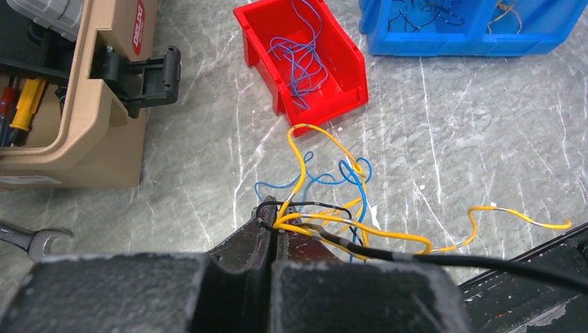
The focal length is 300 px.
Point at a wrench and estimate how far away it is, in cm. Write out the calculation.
Pixel: (33, 241)
Endpoints: (32, 260), (36, 231)
Size in the image = sqrt((36 - 32)^2 + (260 - 231)^2) = 29 px
True size ≈ 3.4 cm
Distance = focal length * true size / size in the image = 300 * 3.4 / 29 = 35.2 cm
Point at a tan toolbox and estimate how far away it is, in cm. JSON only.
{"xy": [80, 152], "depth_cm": 23.0}
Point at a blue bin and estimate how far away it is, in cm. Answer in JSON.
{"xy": [462, 37], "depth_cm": 44.0}
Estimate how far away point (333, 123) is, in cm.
44.0
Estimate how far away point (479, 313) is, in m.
0.376
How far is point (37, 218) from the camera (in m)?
0.363
